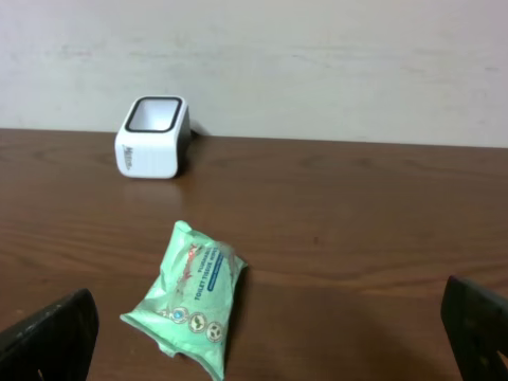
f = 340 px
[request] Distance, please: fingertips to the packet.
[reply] roughly 6.9in
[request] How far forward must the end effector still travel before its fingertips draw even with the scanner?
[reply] roughly 14.7in
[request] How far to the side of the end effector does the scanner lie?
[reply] 5.9in left
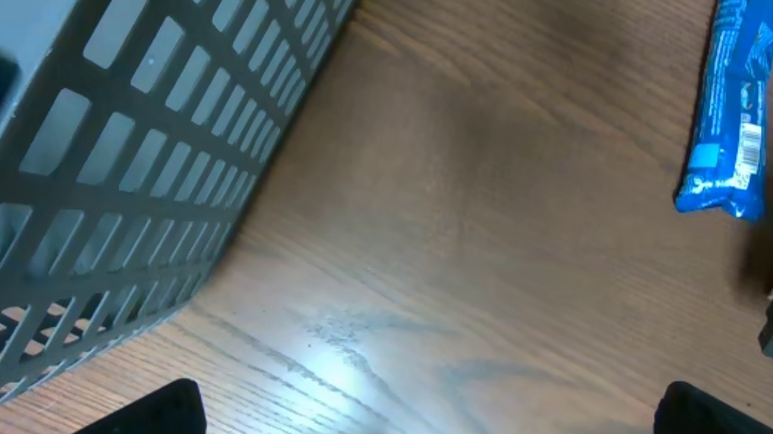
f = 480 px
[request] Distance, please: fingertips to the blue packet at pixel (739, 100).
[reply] roughly 14.5in
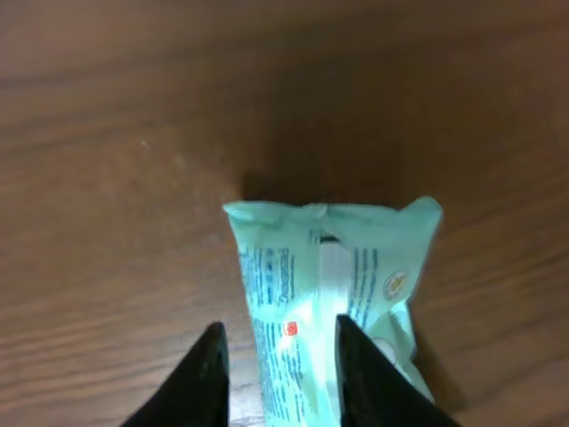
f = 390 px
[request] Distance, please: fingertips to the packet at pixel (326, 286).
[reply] roughly 2.0in
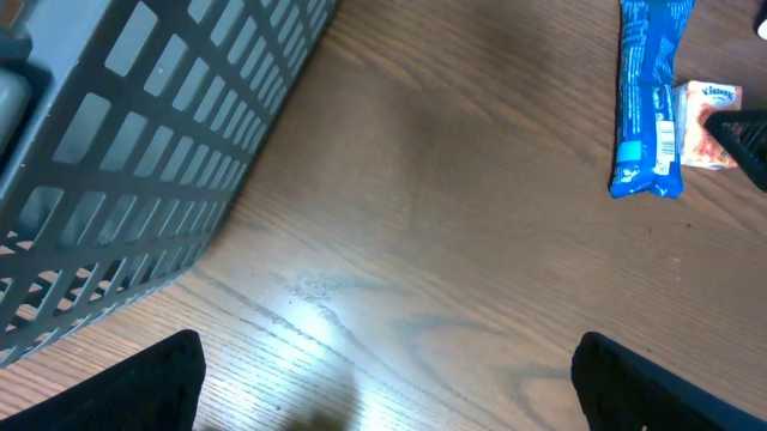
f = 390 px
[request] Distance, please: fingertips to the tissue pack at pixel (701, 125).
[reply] roughly 15.8in
